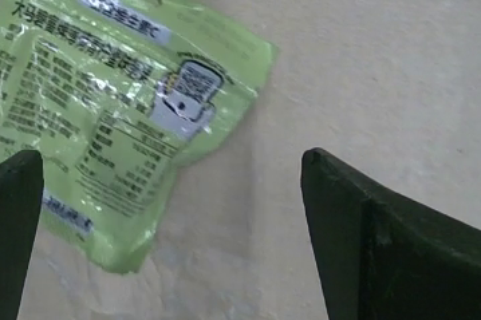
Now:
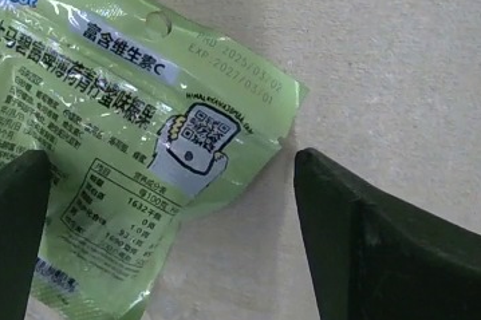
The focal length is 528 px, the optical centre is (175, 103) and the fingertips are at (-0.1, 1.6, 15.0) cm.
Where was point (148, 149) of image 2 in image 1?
[147, 101]
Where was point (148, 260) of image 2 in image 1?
[151, 199]
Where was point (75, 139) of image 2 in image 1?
[86, 96]
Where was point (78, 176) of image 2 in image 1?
[89, 128]
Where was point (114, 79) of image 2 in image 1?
[117, 44]
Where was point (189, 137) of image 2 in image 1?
[181, 90]
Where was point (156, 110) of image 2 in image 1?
[152, 68]
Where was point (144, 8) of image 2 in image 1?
out of view
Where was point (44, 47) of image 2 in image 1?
[58, 19]
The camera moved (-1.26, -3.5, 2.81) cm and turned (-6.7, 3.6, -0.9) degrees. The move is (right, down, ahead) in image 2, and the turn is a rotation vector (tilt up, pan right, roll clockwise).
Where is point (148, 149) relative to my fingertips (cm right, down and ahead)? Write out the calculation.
In image 1: (147, 101)
Lens distortion: small
Corrected for the turn = (147, 101) rotated by (6.7, -3.6, 0.9) degrees = (114, 38)
Parallax in y = 38 - 149 = -111 px
Pixels from centre = 38 - 103 = -65 px
Depth = (focal length * move down - pixels from centre * move ahead) / parallax = (528 * (-3.5) - (-65) * 2.81) / (-111) = (-1848 - (-182.65)) / (-111) = -1665.35 / (-111) = 15.0 cm
Right of the camera = (x - centre x) * depth / focal length = (148 - 175) * 15.0 / 528 = -0.8 cm
Down from the camera = (y - centre y) * depth / focal length = (149 - 103) * 15.0 / 528 = 1.3 cm
Offset = (right, down, depth) - fingertips = (-0.8, 1.3, 15.0) - (-0.1, 1.6, 15.0) = (-0.7, -0.3, 0.0) cm
If I closed now, would that point be between the fingertips? yes
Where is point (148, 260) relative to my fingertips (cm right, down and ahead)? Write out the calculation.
In image 1: (151, 199)
Lens distortion: small
Corrected for the turn = (151, 199) rotated by (6.7, -3.6, 0.9) degrees = (117, 136)
Parallax in y = 136 - 260 = -124 px
Pixels from centre = 136 - 103 = 33 px
Depth = (focal length * move down - pixels from centre * move ahead) / parallax = (528 * (-3.5) - 33 * 2.81) / (-124) = (-1848 - 92.73) / (-124) = -1940.73 / (-124) = 15.7 cm
Right of the camera = (x - centre x) * depth / focal length = (148 - 175) * 15.7 / 528 = -0.8 cm
Down from the camera = (y - centre y) * depth / focal length = (260 - 103) * 15.7 / 528 = 4.7 cm
Offset = (right, down, depth) - fingertips = (-0.8, 4.7, 15.7) - (-0.1, 1.6, 15.0) = (-0.7, 3.1, 0.7) cm
If I closed now, would that point be between the fingertips? no
